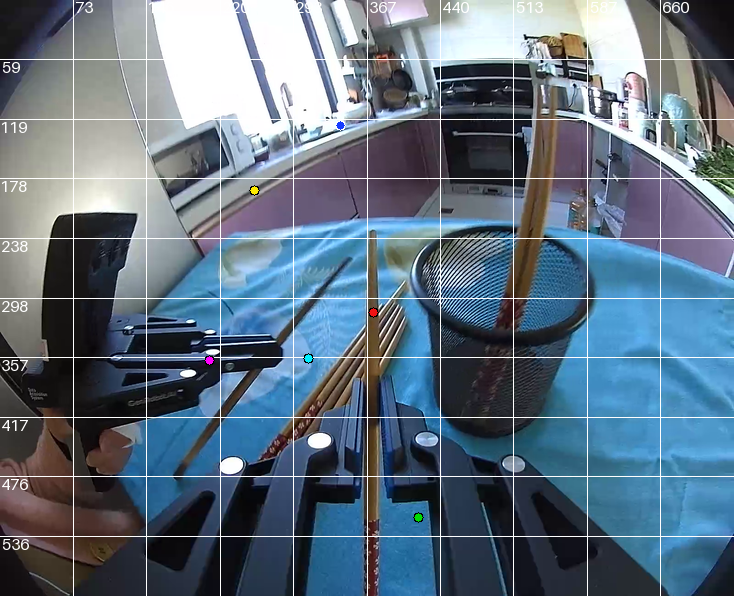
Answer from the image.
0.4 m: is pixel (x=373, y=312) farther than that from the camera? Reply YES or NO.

NO.

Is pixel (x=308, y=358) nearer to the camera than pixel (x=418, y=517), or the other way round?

Pixel (x=418, y=517).

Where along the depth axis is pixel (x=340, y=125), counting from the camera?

1.689 m.

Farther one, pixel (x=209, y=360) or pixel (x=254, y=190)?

Pixel (x=254, y=190).

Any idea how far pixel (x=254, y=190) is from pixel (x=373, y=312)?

0.764 m.

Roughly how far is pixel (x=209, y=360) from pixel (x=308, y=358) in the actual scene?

0.108 m.

